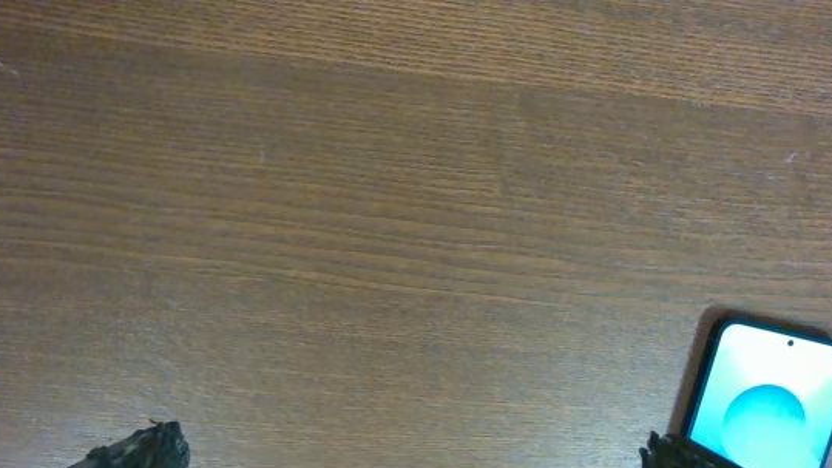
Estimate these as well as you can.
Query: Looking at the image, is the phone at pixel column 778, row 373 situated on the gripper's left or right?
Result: right
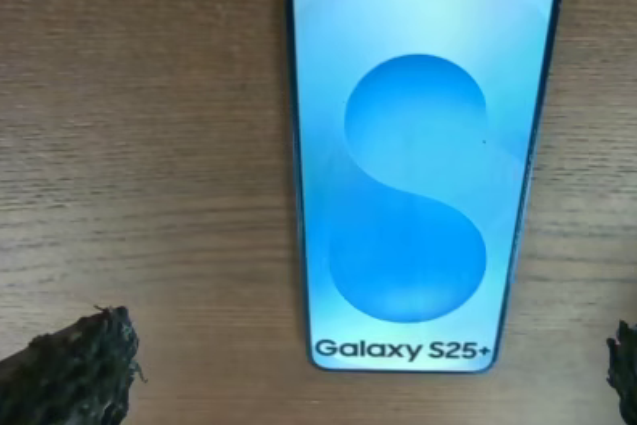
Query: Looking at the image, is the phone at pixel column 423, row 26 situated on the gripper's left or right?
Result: right
